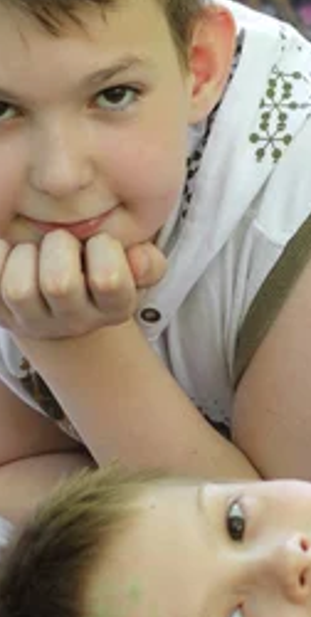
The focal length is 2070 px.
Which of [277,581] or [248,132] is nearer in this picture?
[277,581]

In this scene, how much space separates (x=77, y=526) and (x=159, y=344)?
49cm

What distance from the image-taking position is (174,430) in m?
2.40

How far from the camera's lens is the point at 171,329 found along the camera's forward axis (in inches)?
98.0

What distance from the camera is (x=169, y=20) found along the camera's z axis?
7.29 ft

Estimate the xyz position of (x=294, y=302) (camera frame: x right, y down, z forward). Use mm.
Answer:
(158, -7, 2364)

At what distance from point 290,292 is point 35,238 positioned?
325mm

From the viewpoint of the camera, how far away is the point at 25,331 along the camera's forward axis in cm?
225

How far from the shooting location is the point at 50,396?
2613 mm

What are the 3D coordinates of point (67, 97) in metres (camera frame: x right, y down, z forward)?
(-0.09, -0.22, 2.13)

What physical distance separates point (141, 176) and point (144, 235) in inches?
3.3

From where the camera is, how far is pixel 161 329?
2480 millimetres

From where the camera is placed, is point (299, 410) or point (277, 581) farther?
point (299, 410)

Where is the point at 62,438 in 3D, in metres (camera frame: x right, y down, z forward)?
(-0.12, 0.17, 2.80)

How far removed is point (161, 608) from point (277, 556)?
12 cm

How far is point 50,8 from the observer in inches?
82.2

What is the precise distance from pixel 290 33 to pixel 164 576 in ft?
2.74

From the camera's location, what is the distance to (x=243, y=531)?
6.76 feet

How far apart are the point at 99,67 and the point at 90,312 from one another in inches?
10.4

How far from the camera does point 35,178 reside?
214 centimetres
